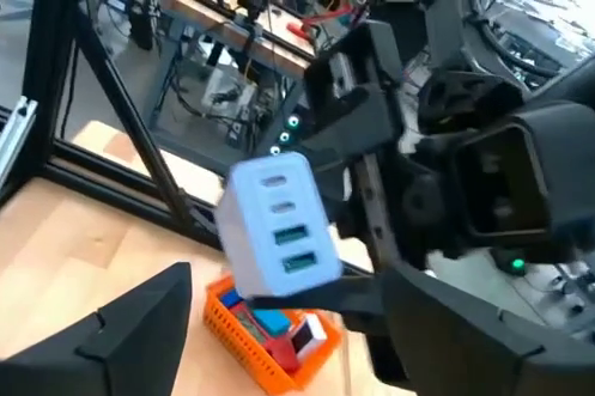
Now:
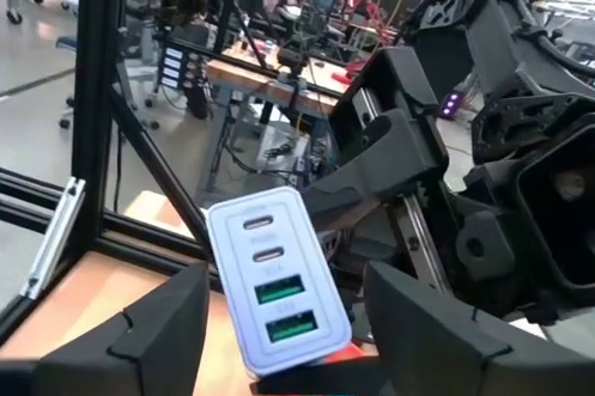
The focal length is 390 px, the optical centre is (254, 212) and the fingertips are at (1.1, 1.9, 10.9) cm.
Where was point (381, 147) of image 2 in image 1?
[358, 115]
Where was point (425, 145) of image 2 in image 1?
[390, 114]
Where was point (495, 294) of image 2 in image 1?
[425, 237]
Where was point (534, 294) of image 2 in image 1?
[451, 238]
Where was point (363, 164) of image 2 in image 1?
[342, 128]
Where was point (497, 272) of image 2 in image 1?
[430, 221]
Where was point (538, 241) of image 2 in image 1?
[461, 201]
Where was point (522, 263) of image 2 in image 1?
[447, 216]
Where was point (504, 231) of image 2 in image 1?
[440, 192]
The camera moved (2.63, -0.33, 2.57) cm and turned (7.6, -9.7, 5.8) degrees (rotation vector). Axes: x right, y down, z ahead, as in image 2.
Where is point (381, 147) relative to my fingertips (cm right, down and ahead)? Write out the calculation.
Same point in image 1: (358, 115)
Lens distortion: small
Corrected for the turn = (358, 115) rotated by (-7.6, 9.7, -5.8) degrees = (421, 151)
Parallax in x = 421 − 381 = 40 px
Pixels from centre = 421 − 254 = 167 px
Depth = (focal length × move right − pixels from centre × move ahead) / parallax = (390 × 2.63 − 167 × 2.57) / 40 = (1025.7 − 429.19) / 40 = 596.51 / 40 = 14.9 cm
Right of the camera = (x − centre x) × depth / focal length = (381 − 254) × 14.9 / 390 = 4.9 cm
Down from the camera = (y − centre y) × depth / focal length = (147 − 212) × 14.9 / 390 = -2.5 cm
Offset = (right, down, depth) − fingertips = (4.9, -2.5, 14.9) − (1.1, 1.9, 10.9) = (3.8, -4.4, 4.0) cm
Between the fingers? no
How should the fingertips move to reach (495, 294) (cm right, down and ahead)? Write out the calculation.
Same point in image 1: (425, 237)
Lens distortion: small
Corrected for the turn = (425, 237) rotated by (-7.6, 9.7, -5.8) degrees = (519, 272)
Parallax in x = 519 − 495 = 24 px
Pixels from centre = 519 − 254 = 265 px
Depth = (focal length × move right − pixels from centre × move ahead) / parallax = (390 × 2.63 − 265 × 2.57) / 24 = (1025.7 − 681.05) / 24 = 344.65 / 24 = 14.4 cm
Right of the camera = (x − centre x) × depth / focal length = (495 − 254) × 14.4 / 390 = 8.9 cm
Down from the camera = (y − centre y) × depth / focal length = (294 − 212) × 14.4 / 390 = 3.0 cm
Offset = (right, down, depth) − fingertips = (8.9, 3.0, 14.4) − (1.1, 1.9, 10.9) = (7.8, 1.1, 3.5) cm
Between the fingers? no
